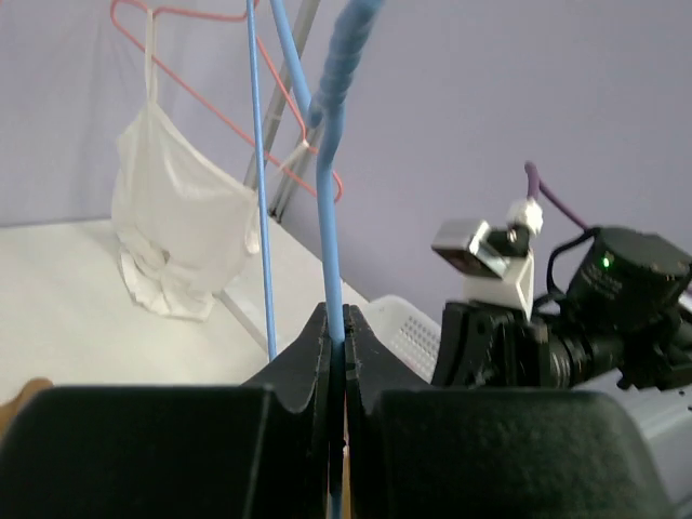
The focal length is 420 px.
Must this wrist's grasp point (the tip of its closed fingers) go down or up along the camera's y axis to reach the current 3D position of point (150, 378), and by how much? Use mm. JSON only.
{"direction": "down", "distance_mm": 127}

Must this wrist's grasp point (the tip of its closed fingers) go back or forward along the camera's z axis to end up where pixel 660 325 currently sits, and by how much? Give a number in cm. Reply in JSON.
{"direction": "forward", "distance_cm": 15.6}

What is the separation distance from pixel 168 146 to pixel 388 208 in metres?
0.51

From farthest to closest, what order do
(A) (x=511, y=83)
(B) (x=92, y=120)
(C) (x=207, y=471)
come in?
1. (A) (x=511, y=83)
2. (B) (x=92, y=120)
3. (C) (x=207, y=471)

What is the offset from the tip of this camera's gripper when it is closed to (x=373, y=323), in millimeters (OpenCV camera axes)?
(46, 83, 569)

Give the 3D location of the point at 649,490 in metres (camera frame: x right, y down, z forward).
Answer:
(0.021, 0.016, 0.030)

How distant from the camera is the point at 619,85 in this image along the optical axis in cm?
66.2

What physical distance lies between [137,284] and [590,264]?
612 mm

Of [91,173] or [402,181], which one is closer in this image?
[91,173]

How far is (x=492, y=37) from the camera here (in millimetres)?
757

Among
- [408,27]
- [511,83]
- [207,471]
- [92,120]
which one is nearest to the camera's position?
[207,471]

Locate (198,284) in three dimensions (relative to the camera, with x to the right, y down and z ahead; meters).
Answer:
(-0.229, 0.033, 0.646)

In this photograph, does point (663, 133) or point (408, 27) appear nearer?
point (663, 133)

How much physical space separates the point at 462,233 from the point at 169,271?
1.748 feet

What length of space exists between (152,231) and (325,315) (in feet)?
1.94

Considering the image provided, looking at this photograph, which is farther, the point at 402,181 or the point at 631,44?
the point at 402,181

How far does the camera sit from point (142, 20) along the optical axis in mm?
595

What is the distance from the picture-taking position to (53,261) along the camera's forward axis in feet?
2.02

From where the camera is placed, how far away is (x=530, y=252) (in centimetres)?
27.3

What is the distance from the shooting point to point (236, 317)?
2.264 feet

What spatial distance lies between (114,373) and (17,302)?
0.531 feet

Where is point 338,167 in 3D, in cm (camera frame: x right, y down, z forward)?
(-2.0, -22.8, 99.6)

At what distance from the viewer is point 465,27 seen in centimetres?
78.1

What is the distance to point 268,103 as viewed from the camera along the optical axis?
2.870ft

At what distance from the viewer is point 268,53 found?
793 mm

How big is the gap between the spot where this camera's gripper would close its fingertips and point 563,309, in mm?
226

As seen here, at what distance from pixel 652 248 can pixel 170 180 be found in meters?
0.55
